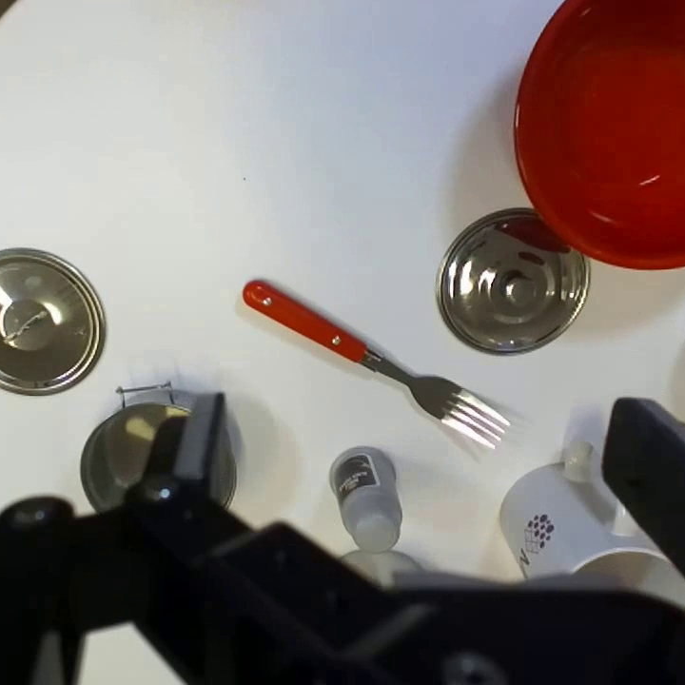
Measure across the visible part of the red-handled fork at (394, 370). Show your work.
Actual size ~ 20.3 cm
Edges: (248, 283), (503, 435)
Size in the image = sqrt((503 - 248)**2 + (435 - 283)**2) = 297 px
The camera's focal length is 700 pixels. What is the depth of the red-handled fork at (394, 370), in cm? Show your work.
Distance = focal length * actual size / size in the image = 700 * 20.3 / 297 = 47.8 cm
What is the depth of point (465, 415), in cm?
47.0
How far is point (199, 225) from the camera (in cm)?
43.7
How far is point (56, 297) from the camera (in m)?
0.453
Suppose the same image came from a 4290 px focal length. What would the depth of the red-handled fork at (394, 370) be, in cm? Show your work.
Distance = focal length * actual size / size in the image = 4290 * 20.3 / 297 = 293.2 cm
